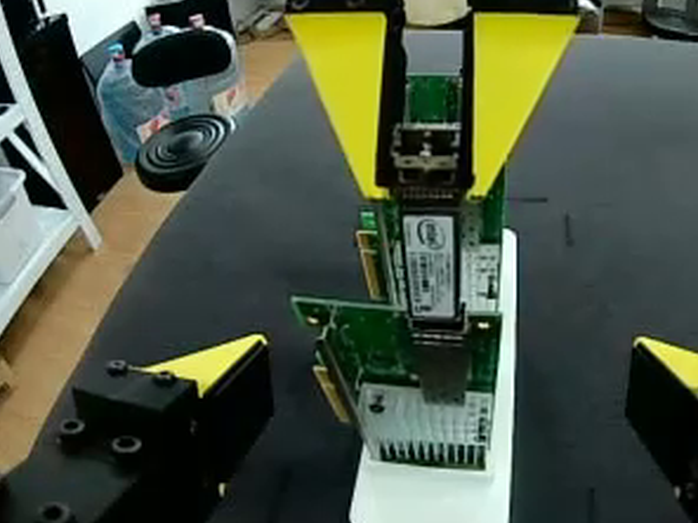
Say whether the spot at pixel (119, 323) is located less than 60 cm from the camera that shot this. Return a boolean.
true

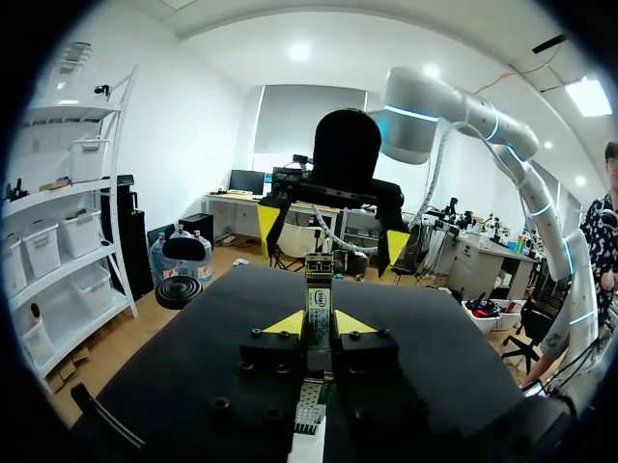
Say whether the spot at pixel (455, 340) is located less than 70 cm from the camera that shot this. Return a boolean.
true

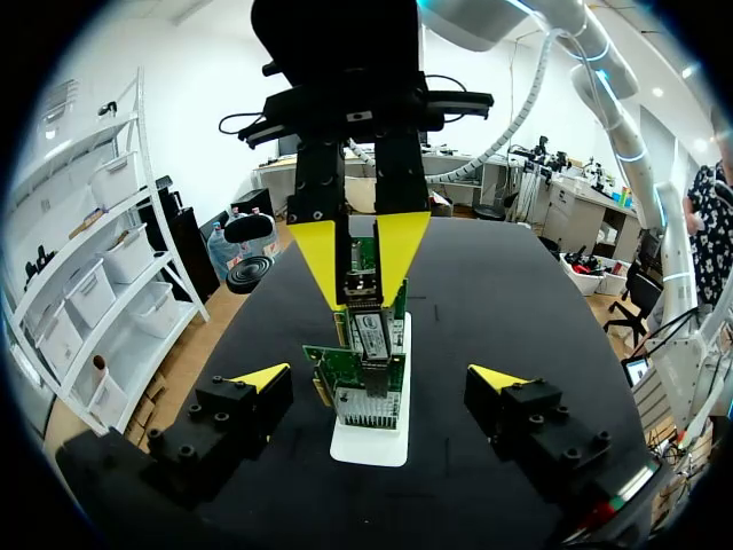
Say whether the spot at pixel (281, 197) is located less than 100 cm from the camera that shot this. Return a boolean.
false

